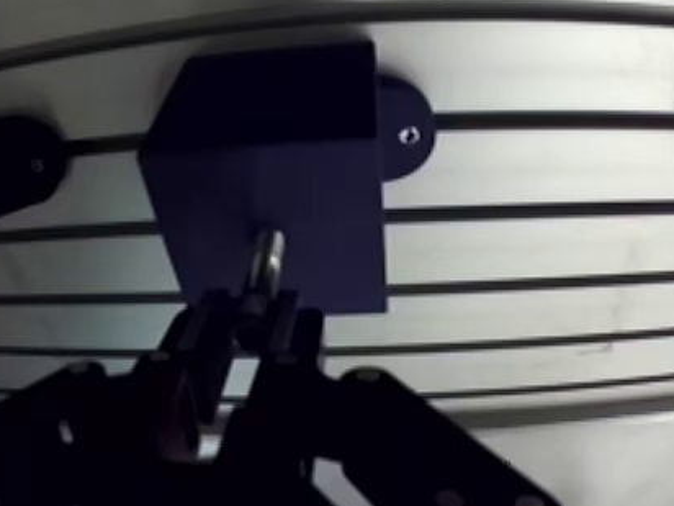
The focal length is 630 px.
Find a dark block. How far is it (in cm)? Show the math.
Position in the image: (259, 156)
Endpoints: (147, 188), (379, 176)
Size in the image = sqrt((379 - 147)**2 + (188 - 176)**2) = 232 px
Physical size ~ 7.3 cm
Depth = focal length * physical size / size in the image = 630 * 7.3 / 232 = 19.8 cm
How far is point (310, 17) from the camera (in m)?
0.227
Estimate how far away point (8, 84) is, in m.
0.237
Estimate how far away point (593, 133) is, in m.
0.255
